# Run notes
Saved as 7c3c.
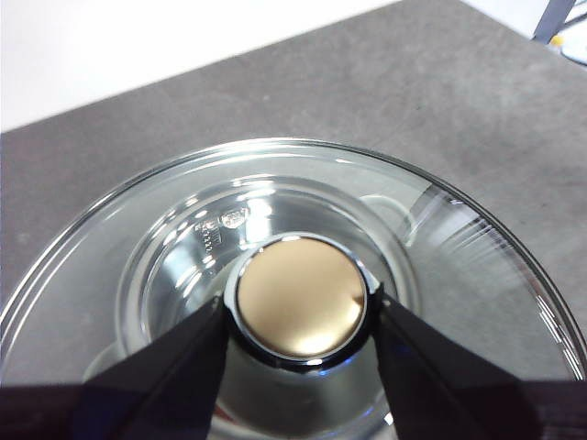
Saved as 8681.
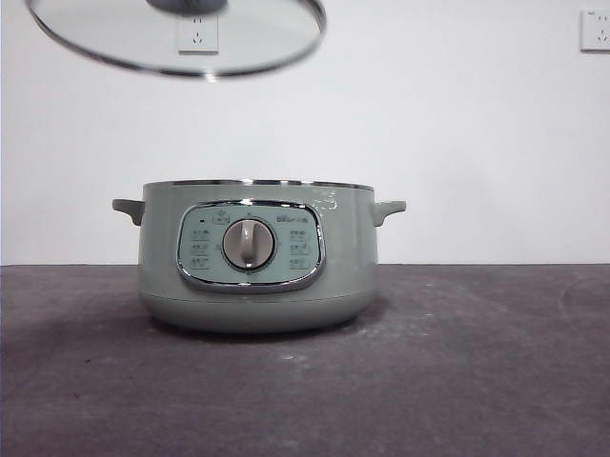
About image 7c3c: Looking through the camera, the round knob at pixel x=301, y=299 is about 115 mm away.
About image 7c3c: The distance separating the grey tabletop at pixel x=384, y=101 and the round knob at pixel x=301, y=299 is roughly 662 mm.
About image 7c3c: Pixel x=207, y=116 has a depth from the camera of 661 mm.
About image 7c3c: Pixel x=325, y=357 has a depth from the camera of 106 mm.
